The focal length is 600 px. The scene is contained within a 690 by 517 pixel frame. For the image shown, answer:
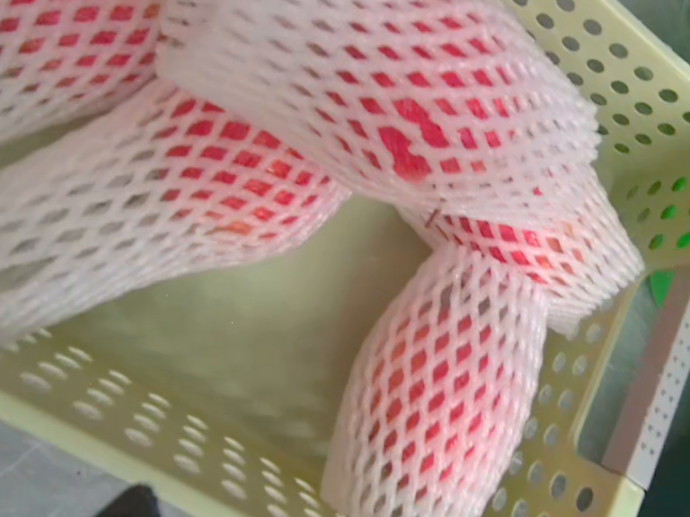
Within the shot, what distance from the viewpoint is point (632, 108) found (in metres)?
0.250

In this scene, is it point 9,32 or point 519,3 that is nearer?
point 9,32

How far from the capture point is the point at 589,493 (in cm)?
21.5

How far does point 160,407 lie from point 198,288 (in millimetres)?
44

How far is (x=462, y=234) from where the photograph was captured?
0.231 m

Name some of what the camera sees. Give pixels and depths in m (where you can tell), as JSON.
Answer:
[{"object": "yellow basket", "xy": [199, 438]}, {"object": "netted apples", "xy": [394, 85], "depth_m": 0.151}]

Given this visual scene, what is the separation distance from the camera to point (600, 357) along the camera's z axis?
0.241 meters

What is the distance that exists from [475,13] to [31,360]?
157mm

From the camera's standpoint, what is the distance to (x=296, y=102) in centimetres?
15.5

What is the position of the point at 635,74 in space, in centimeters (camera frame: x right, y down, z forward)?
(12.5, -7.4, 23.4)

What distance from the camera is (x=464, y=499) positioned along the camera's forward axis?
8.07 inches

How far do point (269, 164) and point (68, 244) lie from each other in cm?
5.9

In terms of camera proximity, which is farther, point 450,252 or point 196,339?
point 196,339

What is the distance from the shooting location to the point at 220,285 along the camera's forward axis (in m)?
0.256

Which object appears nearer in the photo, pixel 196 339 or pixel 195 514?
pixel 195 514

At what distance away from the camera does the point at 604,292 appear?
0.712 feet

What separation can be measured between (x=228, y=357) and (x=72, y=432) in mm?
86

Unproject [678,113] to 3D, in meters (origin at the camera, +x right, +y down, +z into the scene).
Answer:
(0.145, -0.058, 0.235)
